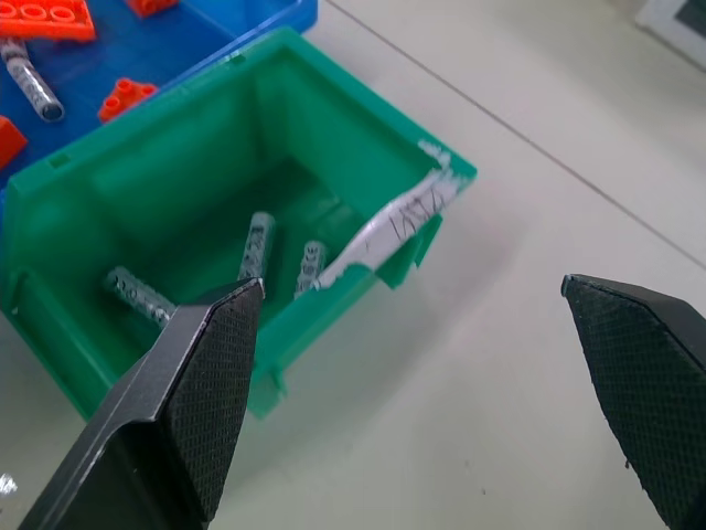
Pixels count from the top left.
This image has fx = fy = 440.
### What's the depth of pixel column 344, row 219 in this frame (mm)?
240

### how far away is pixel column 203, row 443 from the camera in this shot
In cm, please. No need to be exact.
7

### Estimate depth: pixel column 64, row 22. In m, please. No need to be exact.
0.27

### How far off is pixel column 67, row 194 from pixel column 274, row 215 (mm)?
98

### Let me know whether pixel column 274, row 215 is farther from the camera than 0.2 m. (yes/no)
yes

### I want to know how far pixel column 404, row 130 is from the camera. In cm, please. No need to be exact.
19

